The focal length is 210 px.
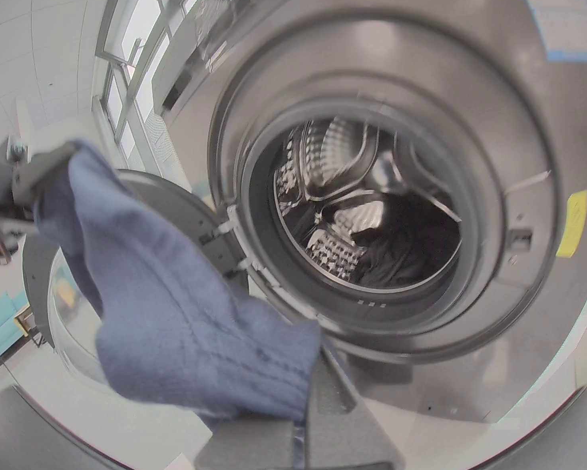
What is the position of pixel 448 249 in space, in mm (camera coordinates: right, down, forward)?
(298, 30, 344)

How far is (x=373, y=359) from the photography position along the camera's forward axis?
318 millimetres

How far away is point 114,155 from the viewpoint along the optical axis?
8.853 ft

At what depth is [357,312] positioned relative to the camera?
12.80 inches

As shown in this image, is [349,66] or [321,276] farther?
[321,276]

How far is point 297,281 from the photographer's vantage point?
0.372m

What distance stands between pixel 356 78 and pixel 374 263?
13.65 inches

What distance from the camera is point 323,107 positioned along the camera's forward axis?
0.549 feet

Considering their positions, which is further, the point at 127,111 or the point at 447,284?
the point at 127,111

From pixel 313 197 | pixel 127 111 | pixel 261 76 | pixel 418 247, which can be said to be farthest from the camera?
pixel 127 111

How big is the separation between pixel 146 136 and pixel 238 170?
2.685 m

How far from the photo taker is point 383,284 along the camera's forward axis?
1.269 ft

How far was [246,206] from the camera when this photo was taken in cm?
31.2

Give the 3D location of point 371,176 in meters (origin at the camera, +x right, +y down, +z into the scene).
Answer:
(0.182, -0.135, 0.453)

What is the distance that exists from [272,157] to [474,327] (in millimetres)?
340

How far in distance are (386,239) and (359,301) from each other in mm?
156

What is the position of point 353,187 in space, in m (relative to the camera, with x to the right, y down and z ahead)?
(0.149, -0.119, 0.500)

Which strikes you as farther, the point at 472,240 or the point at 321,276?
the point at 321,276

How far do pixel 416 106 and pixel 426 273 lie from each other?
0.320 metres

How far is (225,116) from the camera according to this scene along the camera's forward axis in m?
0.242

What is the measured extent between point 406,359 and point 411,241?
234 millimetres

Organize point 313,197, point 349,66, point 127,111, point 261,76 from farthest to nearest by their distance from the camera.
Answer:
point 127,111, point 313,197, point 261,76, point 349,66

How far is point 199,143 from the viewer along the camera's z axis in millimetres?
301
